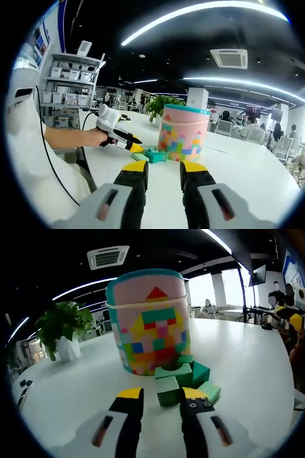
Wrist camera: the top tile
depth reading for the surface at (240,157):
39cm
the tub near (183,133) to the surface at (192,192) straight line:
28cm
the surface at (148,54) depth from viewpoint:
299cm
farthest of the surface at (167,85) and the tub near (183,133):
The surface at (167,85)
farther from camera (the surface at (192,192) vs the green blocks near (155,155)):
The green blocks near (155,155)
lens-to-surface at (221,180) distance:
22cm
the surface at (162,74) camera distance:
459cm
